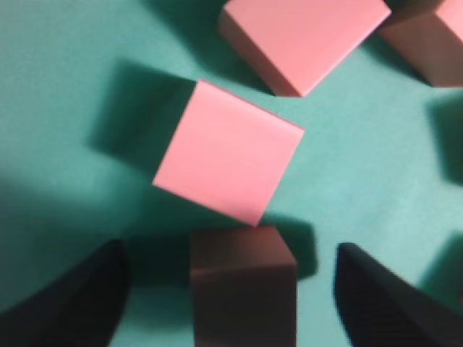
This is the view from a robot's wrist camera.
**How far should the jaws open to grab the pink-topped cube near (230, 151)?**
Best guess: 30 mm.

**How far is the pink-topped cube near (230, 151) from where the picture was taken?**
The pink-topped cube near (230, 151) sits about 91 mm away.

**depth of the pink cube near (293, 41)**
Estimated at 89 mm.

